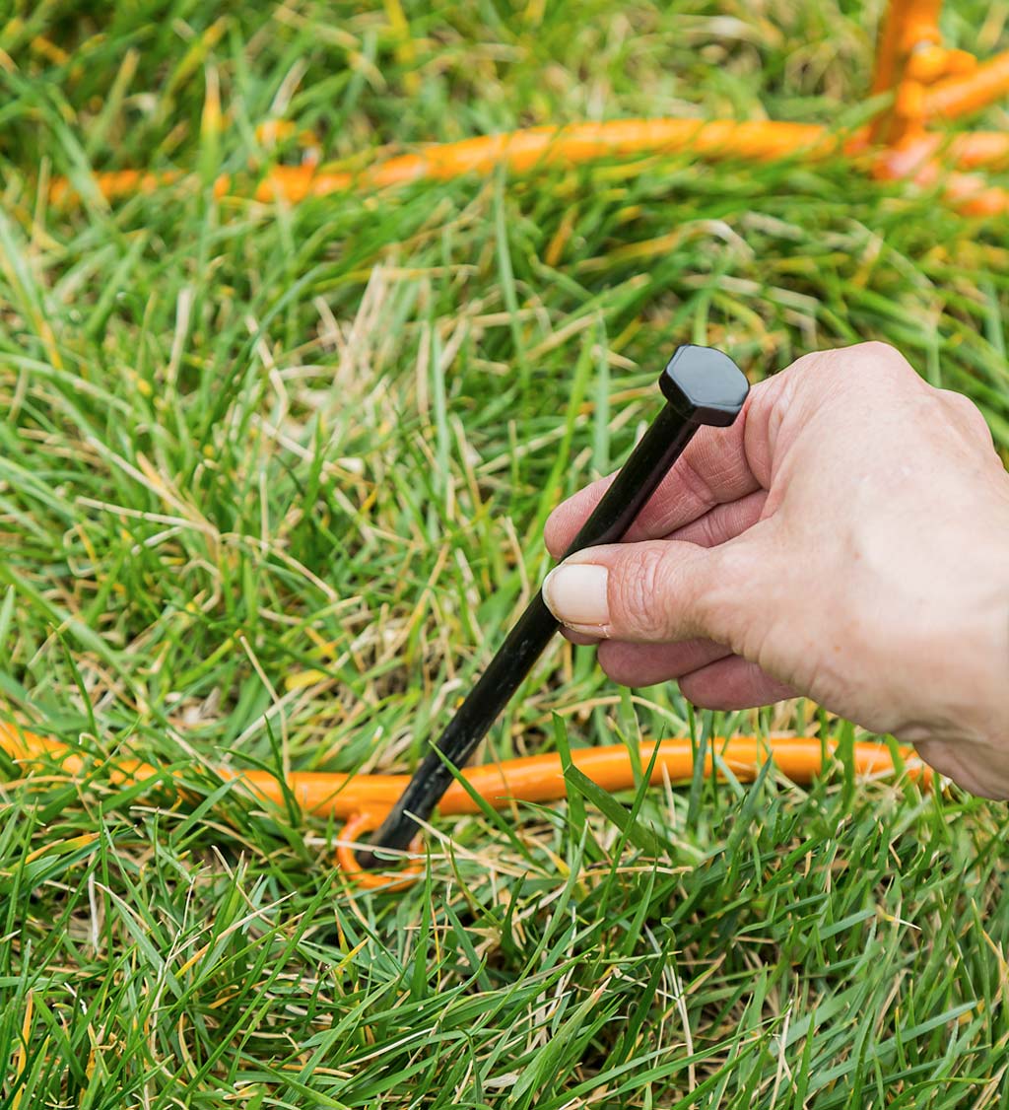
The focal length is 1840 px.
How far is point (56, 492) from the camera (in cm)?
56.8
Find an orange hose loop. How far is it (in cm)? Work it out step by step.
Location: (371, 875)
Edge pixels: (341, 829), (405, 888)
Apparent span = √((405 - 341)² + (888 - 829)²) = 87 px
Real span ≈ 2.4 cm
Depth = focal length × real span / apparent span = 1840 × 2.4 / 87 = 50.8 cm
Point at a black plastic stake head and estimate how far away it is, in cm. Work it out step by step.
Location: (704, 385)
Edge pixels: (668, 361), (738, 410)
Apparent span = √((738 - 668)² + (410 - 361)²) = 85 px
Real span ≈ 1.8 cm
Depth = focal length × real span / apparent span = 1840 × 1.8 / 85 = 39.0 cm
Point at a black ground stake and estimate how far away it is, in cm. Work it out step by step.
Location: (611, 520)
Edge pixels: (370, 866), (726, 355)
Apparent span = √((726 - 370)² + (866 - 355)²) = 623 px
Real span ≈ 14.4 cm
Depth = focal length × real span / apparent span = 1840 × 14.4 / 623 = 42.5 cm
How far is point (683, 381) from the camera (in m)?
0.386
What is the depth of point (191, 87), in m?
0.688
